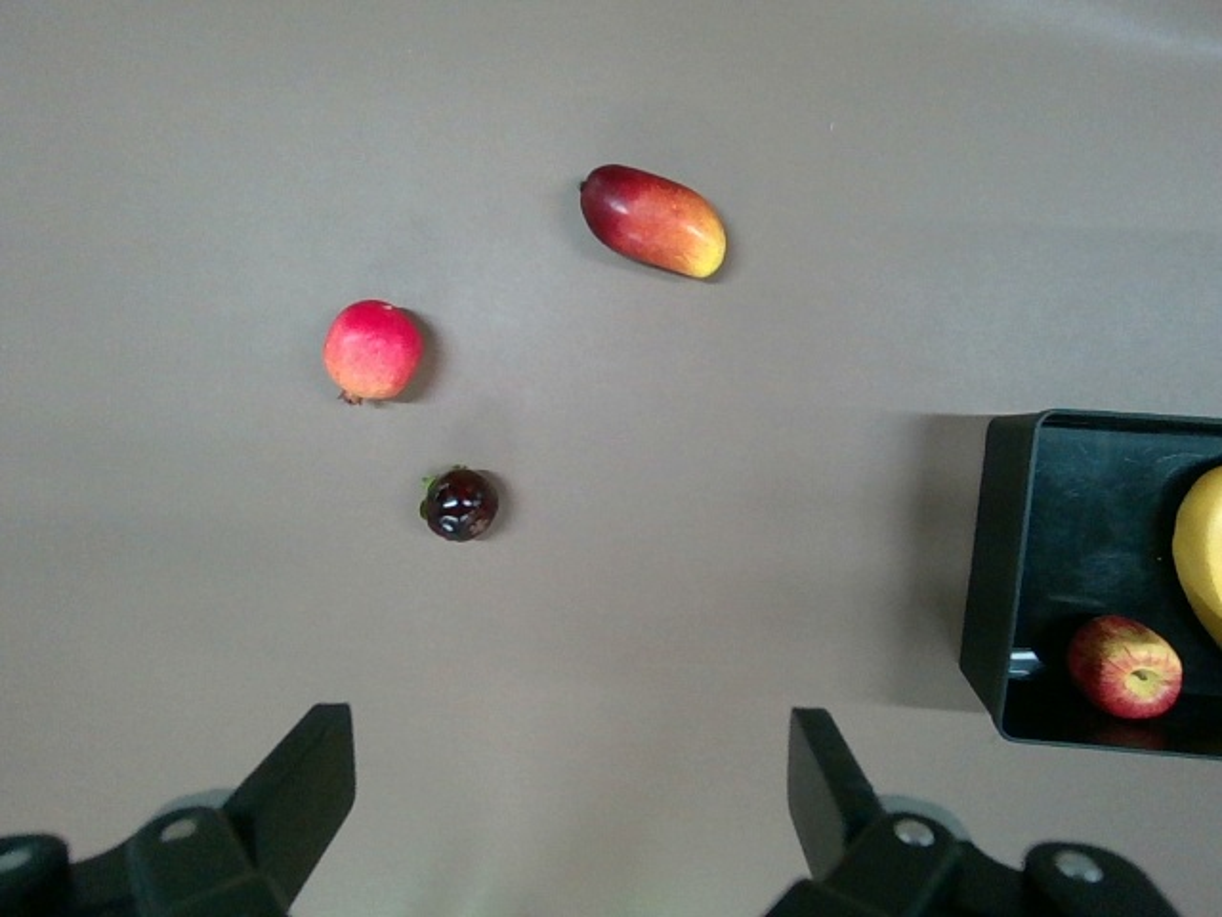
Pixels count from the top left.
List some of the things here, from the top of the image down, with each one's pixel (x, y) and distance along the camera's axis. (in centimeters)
red yellow apple: [648, 218]; 55.4 cm
pink pomegranate: [371, 350]; 57.2 cm
black plastic bin: [1075, 522]; 60.5 cm
red yellow apple: [1119, 663]; 54.5 cm

